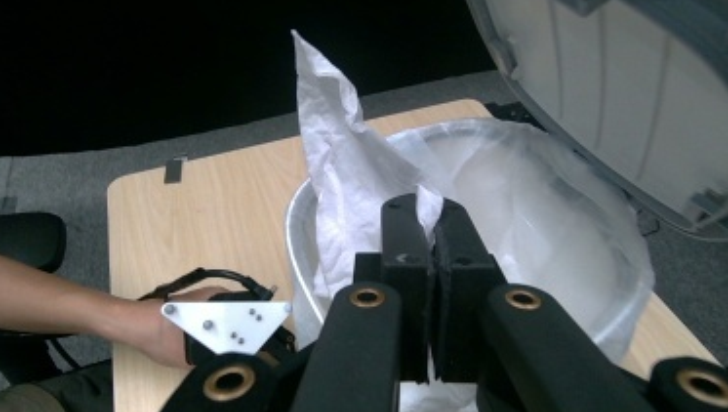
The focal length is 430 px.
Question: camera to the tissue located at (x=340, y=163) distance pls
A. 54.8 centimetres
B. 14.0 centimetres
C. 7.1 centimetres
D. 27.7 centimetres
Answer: B

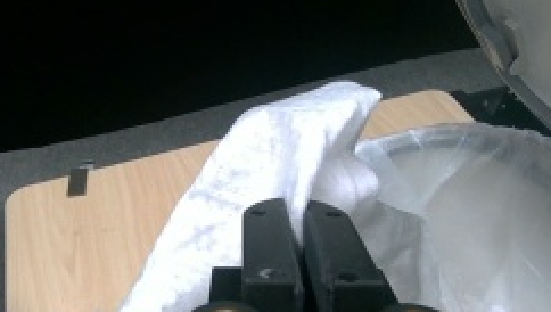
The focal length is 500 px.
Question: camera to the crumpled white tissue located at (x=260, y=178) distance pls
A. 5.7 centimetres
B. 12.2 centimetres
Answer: B

